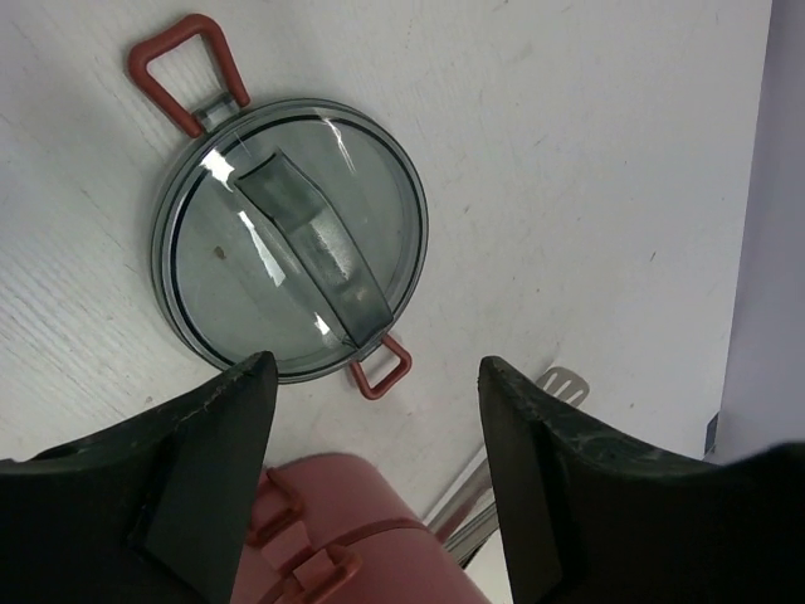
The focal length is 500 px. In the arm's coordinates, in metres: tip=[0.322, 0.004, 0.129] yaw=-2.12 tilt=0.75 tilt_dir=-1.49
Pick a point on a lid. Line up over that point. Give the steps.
Lid: at (292, 233)
Spot straight below the gripper: (235, 251)
Error right in the image: about 0.011 m
Error up in the image: about 0.018 m
Image right, in the arm's axes = (cos(yaw), sin(yaw)) = (cos(-2.12), sin(-2.12)) = (-0.522, -0.853)
Image up, in the arm's axes = (-sin(yaw), cos(yaw)) = (0.853, -0.522)
Move = error right * image right + error up * image up = 0.011 * (-0.522, -0.853) + 0.018 * (0.853, -0.522) = (0.010, -0.019) m
Goal = tip + move = (0.322, 0.004) + (0.010, -0.019) = (0.332, -0.015) m
Length of the move = sqrt(0.010^2 + (-0.019)^2) = 0.021 m
Lined up already (within 0.02 m)? 0.021 >= 0.02, so no
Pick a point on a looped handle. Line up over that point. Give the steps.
Looped handle: at (191, 25)
Spot straight below the gripper: (235, 251)
Error right in the image: about -0.006 m
Error up in the image: about 0.094 m
Image right, in the arm's axes = (cos(yaw), sin(yaw)) = (cos(-2.12), sin(-2.12)) = (-0.522, -0.853)
Image up, in the arm's axes = (-sin(yaw), cos(yaw)) = (0.853, -0.522)
Move = error right * image right + error up * image up = -0.006 * (-0.522, -0.853) + 0.094 * (0.853, -0.522) = (0.083, -0.044) m
Goal = tip + move = (0.322, 0.004) + (0.083, -0.044) = (0.405, -0.040) m
Length of the move = sqrt(0.083^2 + (-0.044)^2) = 0.094 m
Lined up already (within 0.02 m)? 0.094 >= 0.02, so no
